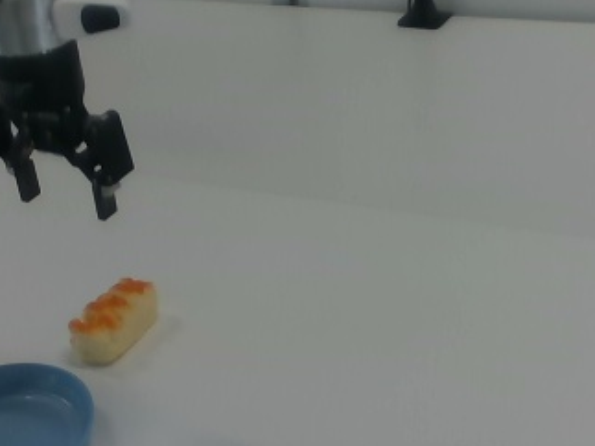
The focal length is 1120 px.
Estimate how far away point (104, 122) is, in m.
0.956
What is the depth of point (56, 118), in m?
0.974
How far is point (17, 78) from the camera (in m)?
0.935
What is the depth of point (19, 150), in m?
1.012
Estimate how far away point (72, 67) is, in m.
0.954
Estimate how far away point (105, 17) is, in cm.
92.9
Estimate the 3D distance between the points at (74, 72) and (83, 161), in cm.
7.8
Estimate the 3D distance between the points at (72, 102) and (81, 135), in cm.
4.0
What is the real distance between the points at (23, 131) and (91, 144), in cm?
6.1
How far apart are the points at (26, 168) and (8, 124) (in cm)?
4.4
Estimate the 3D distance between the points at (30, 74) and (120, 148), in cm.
10.0
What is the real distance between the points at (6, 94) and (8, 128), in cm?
9.1
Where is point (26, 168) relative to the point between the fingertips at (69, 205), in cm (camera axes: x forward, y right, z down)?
0.4, -4.0, -3.5
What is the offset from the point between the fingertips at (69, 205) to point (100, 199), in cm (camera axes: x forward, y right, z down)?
-4.2, 3.5, -0.3
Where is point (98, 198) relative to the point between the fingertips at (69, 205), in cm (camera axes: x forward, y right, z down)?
-4.3, 3.4, -0.5
